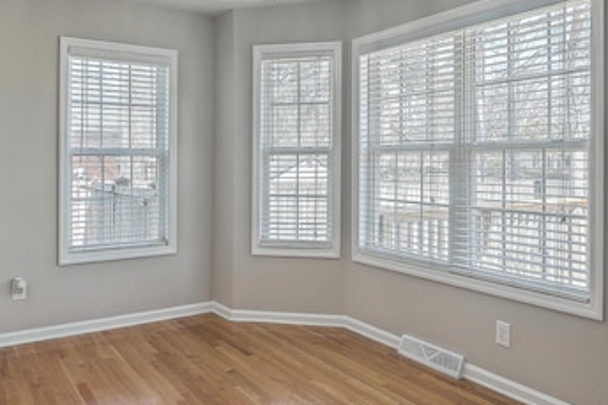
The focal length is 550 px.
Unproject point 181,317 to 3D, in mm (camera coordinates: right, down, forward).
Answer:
(-1069, 981, 4678)

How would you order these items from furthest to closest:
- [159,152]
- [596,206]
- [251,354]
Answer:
[159,152] > [251,354] > [596,206]

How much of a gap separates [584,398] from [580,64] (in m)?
1.68

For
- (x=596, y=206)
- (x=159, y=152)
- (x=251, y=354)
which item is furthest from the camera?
(x=159, y=152)

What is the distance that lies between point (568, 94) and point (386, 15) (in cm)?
152

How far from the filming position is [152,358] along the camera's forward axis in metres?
3.72

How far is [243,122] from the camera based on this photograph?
455cm

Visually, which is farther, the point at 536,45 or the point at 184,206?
the point at 184,206

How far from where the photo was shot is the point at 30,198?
3.90m

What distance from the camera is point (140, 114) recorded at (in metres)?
4.40

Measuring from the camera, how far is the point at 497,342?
335 centimetres

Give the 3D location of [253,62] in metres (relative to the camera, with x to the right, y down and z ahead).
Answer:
(-0.43, -1.17, 4.48)

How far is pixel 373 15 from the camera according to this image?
409 centimetres

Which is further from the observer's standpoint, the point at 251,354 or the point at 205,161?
the point at 205,161

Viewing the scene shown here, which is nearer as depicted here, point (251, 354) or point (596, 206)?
point (596, 206)

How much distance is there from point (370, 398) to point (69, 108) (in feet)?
9.65

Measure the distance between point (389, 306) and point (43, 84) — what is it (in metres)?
3.04

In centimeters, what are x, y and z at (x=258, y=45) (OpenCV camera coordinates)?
(-38, -131, 446)

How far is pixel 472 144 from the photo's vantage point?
344 cm

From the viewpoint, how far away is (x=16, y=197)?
3.84 m

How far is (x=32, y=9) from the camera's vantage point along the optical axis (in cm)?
380

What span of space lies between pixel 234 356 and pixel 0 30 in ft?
9.33

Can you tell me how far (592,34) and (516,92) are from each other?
49 centimetres
